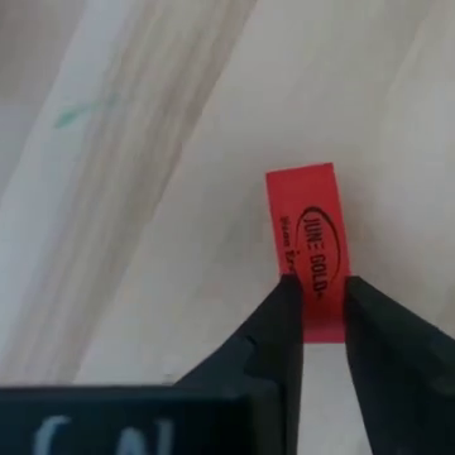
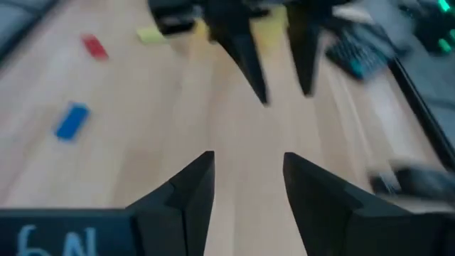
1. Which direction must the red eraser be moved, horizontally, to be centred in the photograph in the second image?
Right.
